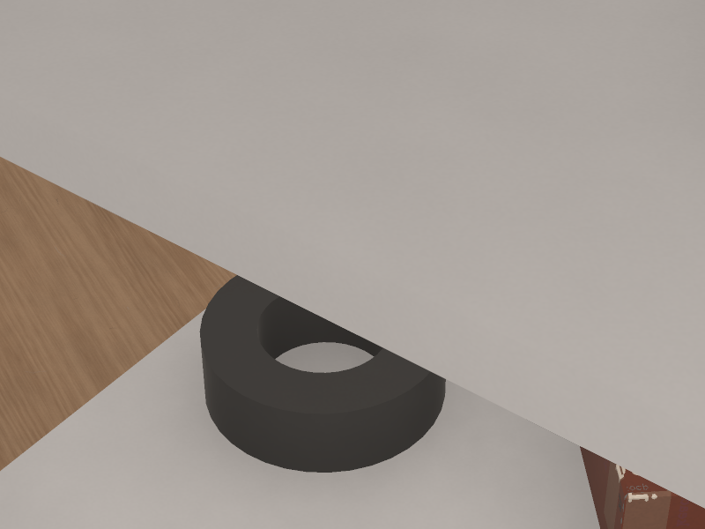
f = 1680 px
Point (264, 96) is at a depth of 26.5 centimetres.
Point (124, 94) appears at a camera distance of 26.5 centimetres.
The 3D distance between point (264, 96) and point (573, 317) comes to 6.9 centimetres.
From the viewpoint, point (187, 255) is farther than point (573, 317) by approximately 47.6 centimetres.
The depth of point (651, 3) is 28.6 centimetres.
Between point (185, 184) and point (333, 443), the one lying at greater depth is point (333, 443).
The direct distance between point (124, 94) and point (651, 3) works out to 9.1 centimetres.
